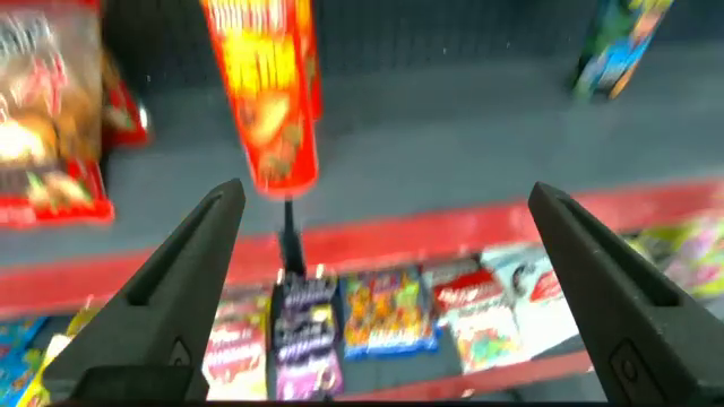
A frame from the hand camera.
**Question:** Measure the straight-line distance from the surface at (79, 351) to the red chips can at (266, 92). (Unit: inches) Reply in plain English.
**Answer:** The direct distance between the surface at (79, 351) and the red chips can at (266, 92) works out to 9.5 inches.

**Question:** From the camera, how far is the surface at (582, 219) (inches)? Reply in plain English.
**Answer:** The surface at (582, 219) sits 4.1 inches from the camera.

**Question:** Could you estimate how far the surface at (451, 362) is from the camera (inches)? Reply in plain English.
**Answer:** The camera's distance to the surface at (451, 362) comes out to 25.7 inches.

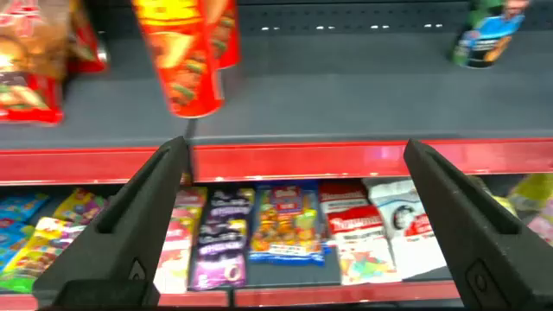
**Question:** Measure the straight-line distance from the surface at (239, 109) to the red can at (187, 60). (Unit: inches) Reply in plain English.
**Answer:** The direct distance between the surface at (239, 109) and the red can at (187, 60) works out to 3.4 inches.

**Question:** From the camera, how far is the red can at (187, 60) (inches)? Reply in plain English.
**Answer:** The red can at (187, 60) sits 11.4 inches from the camera.

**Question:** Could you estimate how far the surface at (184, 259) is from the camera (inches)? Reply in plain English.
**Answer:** The camera's distance to the surface at (184, 259) comes out to 25.2 inches.

